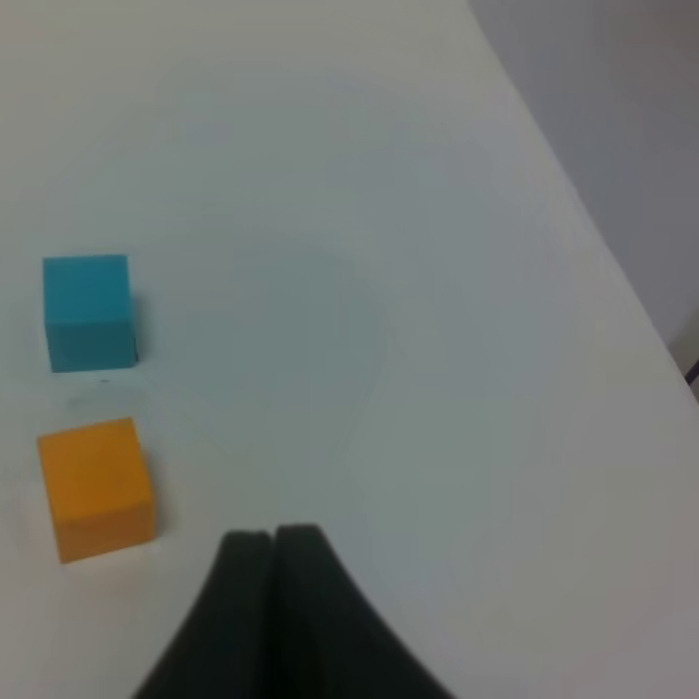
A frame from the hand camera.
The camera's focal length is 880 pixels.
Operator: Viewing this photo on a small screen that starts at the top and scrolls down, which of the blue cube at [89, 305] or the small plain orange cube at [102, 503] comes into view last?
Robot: the small plain orange cube
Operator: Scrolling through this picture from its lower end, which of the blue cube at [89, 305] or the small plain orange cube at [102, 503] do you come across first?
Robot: the small plain orange cube
